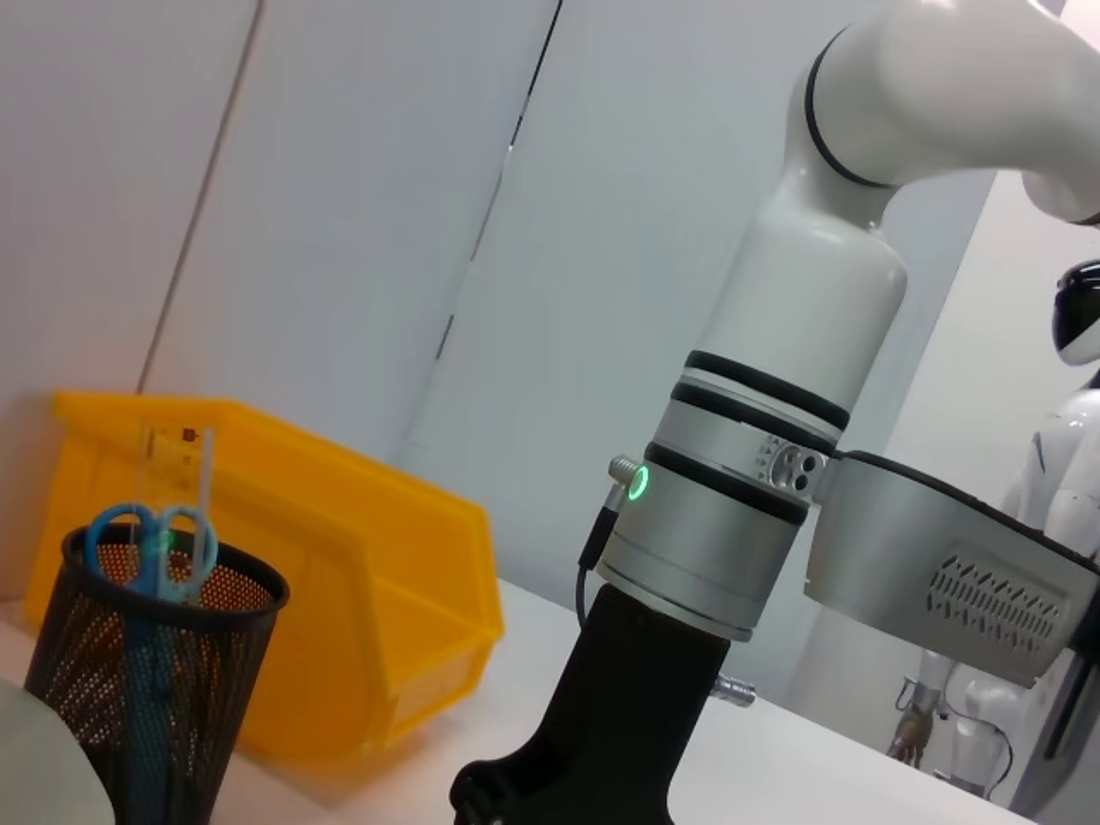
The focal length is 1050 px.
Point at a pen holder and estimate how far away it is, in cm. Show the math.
Location: (145, 688)
Edges: (36, 646), (247, 704)
Size in pixels = √((247 - 36)² + (704 - 646)²) = 219 px
True size ≈ 7.5 cm
Depth = focal length · true size / size in pixels = 1050 · 7.5 / 219 = 36.0 cm
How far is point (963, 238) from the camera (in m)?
0.872
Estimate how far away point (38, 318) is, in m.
0.503
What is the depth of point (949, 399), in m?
2.715
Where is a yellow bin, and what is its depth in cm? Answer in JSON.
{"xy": [344, 568], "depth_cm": 46.5}
